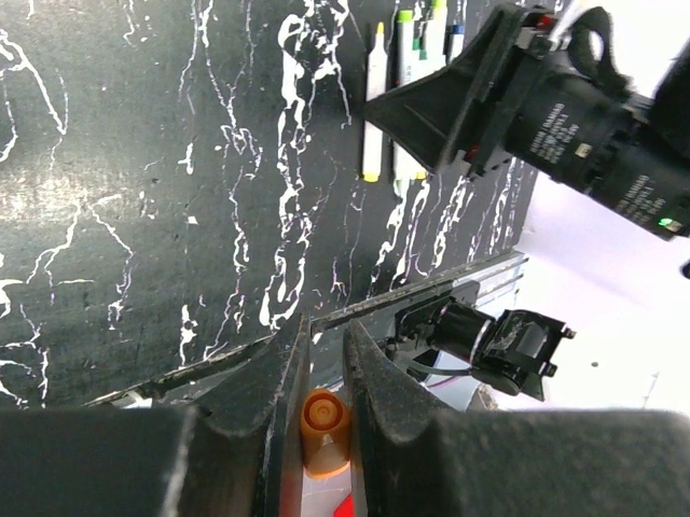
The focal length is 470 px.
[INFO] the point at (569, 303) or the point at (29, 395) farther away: The point at (569, 303).
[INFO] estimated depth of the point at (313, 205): 0.336 m.
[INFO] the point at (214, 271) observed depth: 0.285 m.
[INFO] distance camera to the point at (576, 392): 0.459 m.
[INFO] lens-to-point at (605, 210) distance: 0.691 m.
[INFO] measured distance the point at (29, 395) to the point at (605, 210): 0.726 m.
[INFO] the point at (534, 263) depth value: 0.782 m.
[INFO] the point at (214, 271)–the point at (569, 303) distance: 0.650 m.
